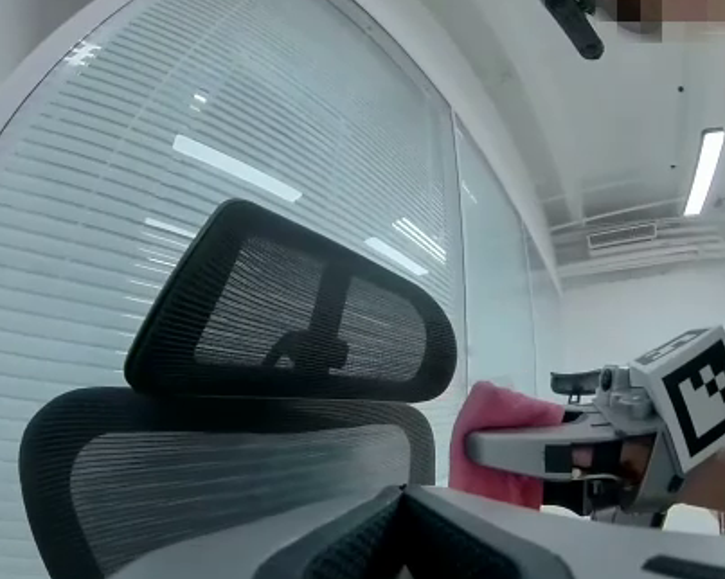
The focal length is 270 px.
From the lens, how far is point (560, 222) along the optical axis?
3.134 metres

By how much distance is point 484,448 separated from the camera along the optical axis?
0.498 feet

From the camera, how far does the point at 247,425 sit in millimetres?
253

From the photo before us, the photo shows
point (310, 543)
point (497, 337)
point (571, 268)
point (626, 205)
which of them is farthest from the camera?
point (571, 268)

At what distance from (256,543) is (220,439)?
220 mm

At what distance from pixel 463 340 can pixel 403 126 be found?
2.434 ft

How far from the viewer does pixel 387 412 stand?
1.301 feet

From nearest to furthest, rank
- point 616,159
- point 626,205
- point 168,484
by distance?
1. point 168,484
2. point 616,159
3. point 626,205

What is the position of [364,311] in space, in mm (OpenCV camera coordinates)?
(2, 27, 325)

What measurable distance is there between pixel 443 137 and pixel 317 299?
1.146 meters

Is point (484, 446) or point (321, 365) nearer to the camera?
point (484, 446)

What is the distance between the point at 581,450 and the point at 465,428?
82 millimetres

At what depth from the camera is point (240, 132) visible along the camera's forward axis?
450 millimetres

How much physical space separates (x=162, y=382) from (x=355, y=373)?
0.658 feet

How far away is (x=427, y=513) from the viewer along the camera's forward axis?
72 mm

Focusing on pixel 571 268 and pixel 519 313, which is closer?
pixel 519 313

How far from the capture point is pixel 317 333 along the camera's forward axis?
28.2cm

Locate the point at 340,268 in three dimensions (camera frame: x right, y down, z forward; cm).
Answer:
(-2.5, -2.4, 31.4)

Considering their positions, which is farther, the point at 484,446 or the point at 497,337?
the point at 497,337

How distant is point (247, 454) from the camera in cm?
24.1

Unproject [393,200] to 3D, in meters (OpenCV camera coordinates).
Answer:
(0.079, -0.241, 0.730)

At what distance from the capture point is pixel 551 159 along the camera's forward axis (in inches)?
95.01

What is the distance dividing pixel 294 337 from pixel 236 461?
142 mm
